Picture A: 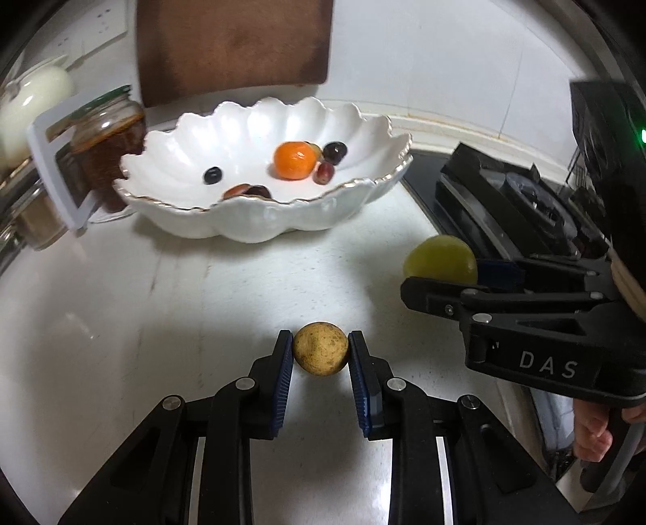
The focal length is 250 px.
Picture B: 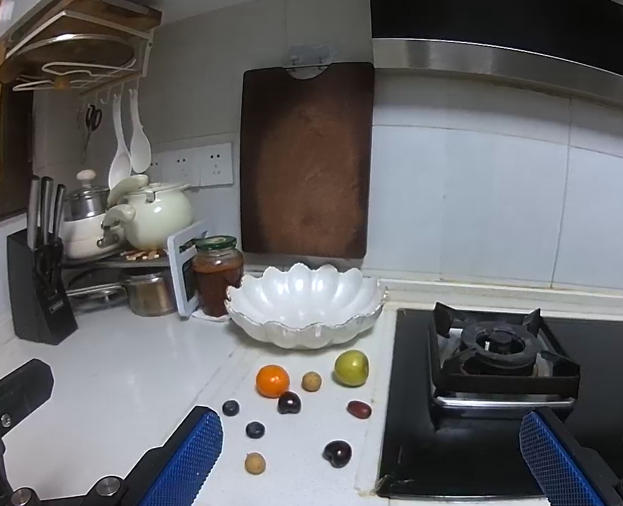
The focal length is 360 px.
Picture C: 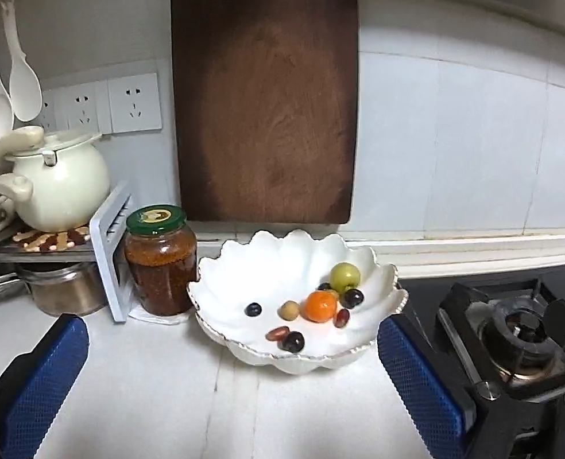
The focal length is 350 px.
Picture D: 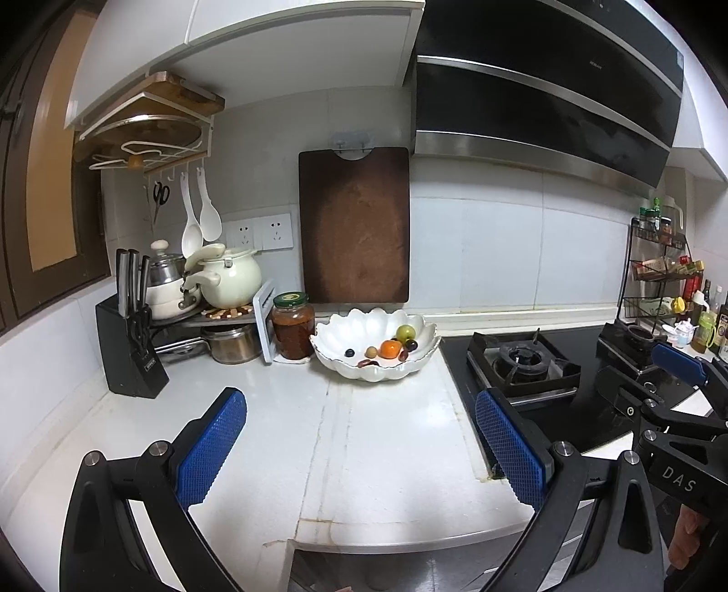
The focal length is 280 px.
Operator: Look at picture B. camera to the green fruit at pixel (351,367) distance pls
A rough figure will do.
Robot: From where the picture was taken, the green fruit at pixel (351,367) is about 46cm away.
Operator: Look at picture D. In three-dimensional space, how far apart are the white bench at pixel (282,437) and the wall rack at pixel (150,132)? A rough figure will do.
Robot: Taking depth into account, the white bench at pixel (282,437) and the wall rack at pixel (150,132) are 62cm apart.
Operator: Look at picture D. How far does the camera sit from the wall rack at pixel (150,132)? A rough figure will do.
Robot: The wall rack at pixel (150,132) has a depth from the camera of 34cm.
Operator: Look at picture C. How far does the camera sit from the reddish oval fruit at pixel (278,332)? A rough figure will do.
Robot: Looking through the camera, the reddish oval fruit at pixel (278,332) is about 44cm away.
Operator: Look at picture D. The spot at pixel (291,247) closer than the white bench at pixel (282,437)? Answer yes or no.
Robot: no
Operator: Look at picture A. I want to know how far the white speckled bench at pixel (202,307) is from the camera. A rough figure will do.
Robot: The white speckled bench at pixel (202,307) lies at roughly 16cm from the camera.
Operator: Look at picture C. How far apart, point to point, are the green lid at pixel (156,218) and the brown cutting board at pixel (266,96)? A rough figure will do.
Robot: Going straight from the green lid at pixel (156,218) to the brown cutting board at pixel (266,96) covers 23cm.
